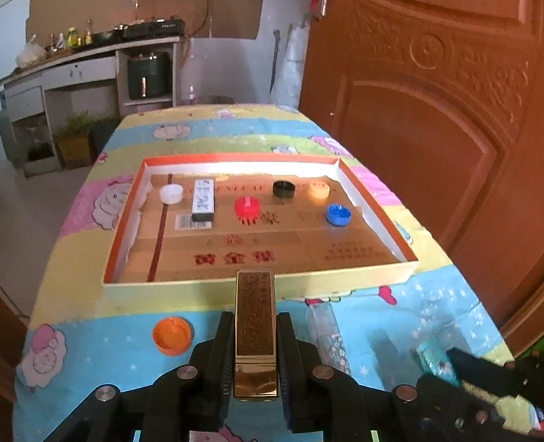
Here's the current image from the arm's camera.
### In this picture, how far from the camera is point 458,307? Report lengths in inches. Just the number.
9.8

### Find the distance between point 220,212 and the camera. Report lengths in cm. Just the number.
31.8

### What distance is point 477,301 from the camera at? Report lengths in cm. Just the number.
26.0

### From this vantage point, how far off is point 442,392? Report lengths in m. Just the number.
0.104

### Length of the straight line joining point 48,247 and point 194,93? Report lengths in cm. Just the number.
143.1

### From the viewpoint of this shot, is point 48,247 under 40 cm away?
no

